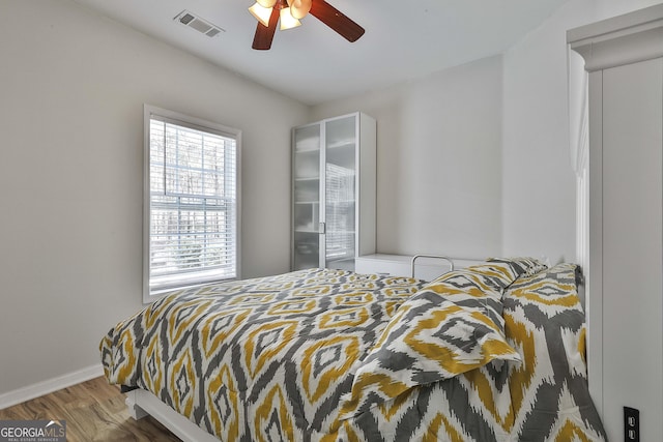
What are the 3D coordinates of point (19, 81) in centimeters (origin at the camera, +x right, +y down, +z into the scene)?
(-199, -89, 204)

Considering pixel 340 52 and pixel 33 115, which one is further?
pixel 340 52

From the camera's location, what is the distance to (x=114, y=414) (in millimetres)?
1861

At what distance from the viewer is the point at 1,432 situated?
162 cm

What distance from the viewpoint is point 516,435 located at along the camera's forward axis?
84cm

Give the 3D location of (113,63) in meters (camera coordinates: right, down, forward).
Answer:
(-1.68, -1.21, 2.46)

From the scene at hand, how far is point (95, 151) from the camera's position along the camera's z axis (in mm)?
2379

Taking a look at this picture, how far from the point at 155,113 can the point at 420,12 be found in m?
2.22

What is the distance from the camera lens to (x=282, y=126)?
3.90 meters

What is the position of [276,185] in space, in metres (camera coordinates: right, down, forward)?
(-0.66, -0.42, 3.82)

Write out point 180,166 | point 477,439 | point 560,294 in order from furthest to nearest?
1. point 180,166
2. point 560,294
3. point 477,439

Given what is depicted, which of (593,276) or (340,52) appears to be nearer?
(593,276)

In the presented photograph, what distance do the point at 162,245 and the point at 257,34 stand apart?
1.86 meters

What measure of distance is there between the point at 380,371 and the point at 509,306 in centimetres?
50

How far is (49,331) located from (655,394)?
9.94 ft

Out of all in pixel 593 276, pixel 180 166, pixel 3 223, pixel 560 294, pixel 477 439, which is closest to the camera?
pixel 593 276

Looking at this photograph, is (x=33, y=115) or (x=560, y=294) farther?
(x=33, y=115)

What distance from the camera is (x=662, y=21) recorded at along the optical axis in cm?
63

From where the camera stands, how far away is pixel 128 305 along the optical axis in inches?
101

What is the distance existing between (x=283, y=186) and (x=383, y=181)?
1.21 metres

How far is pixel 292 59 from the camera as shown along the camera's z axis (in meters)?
3.04

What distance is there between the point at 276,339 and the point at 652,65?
4.29 ft

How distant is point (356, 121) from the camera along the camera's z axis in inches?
138
